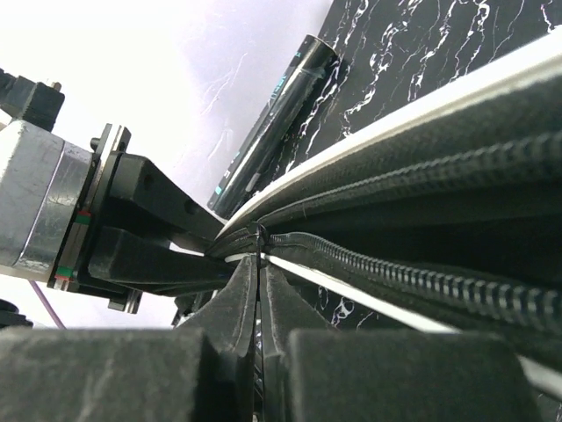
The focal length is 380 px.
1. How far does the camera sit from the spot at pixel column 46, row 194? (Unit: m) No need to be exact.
0.11 m.
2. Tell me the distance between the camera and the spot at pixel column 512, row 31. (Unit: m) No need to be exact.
0.45 m.
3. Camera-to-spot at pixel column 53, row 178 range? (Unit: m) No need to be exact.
0.11 m.
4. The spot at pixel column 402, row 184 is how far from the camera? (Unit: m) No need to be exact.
0.09 m.
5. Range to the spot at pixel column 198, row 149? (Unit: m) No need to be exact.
0.80 m.
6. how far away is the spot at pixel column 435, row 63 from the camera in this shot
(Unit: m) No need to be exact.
0.53 m.
